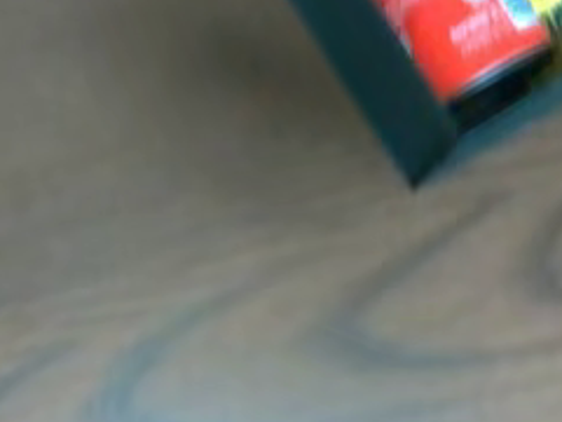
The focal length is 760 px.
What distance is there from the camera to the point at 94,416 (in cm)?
34.2

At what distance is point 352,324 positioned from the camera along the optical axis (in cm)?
35.2

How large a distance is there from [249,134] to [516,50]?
12.7 centimetres

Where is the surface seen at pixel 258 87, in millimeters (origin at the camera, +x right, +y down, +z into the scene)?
(-11, -59, 373)

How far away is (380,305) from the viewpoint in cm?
35.4

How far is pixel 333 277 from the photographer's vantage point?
1.169ft

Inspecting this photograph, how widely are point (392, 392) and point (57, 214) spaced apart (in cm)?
17.8

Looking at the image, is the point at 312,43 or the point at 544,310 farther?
the point at 312,43

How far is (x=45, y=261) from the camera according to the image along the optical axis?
0.355 m

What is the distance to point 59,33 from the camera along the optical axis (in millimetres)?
377

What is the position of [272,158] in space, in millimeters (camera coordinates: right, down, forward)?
(-4, -25, 367)

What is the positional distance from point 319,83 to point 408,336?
0.128m

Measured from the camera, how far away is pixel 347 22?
1.032 ft

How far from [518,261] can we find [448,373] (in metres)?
0.062

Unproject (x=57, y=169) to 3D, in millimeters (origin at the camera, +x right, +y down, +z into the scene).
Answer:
(-108, -20, 364)

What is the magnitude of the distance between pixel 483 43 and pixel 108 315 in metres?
0.200

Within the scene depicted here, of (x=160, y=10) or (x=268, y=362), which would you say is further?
(x=160, y=10)

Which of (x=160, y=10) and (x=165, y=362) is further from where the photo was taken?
(x=160, y=10)

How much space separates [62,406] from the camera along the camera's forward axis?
34.3 cm

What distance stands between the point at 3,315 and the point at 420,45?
0.222m

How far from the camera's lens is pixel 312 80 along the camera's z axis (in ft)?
1.228
